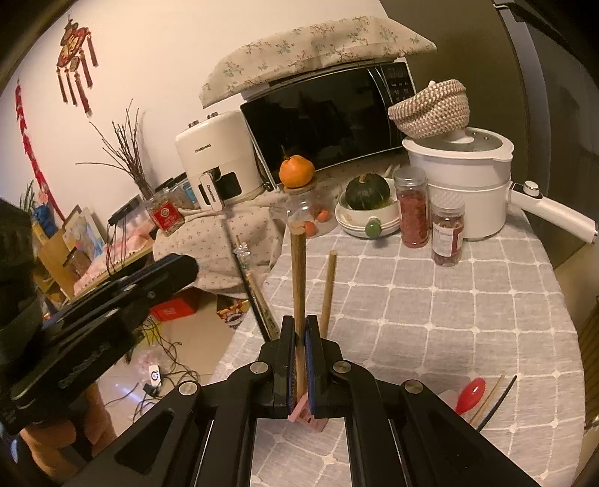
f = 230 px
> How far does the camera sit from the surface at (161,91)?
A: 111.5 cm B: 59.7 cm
B
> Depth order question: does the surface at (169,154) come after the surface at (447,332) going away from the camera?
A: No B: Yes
B
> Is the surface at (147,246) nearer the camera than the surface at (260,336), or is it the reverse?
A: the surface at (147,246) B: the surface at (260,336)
B
